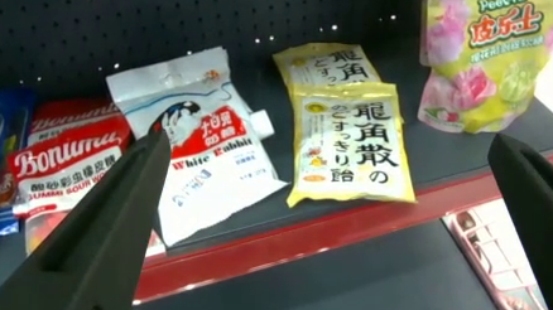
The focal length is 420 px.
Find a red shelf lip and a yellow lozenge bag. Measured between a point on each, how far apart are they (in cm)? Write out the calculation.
Red shelf lip: pixel (173, 275), depth ≈ 40.2 cm
Yellow lozenge bag: pixel (350, 164), depth ≈ 44.1 cm
Offset in the image plane ≈ 20.6 cm
Depth offset = 44.1 − 40.2 = 3.9 cm
Straight-line distance = √(offset in the image plane² + depth offset²) = √(20.6² + 3.9²) = 21.0 cm
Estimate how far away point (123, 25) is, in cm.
51.4
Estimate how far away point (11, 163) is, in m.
0.422
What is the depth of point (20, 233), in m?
0.411
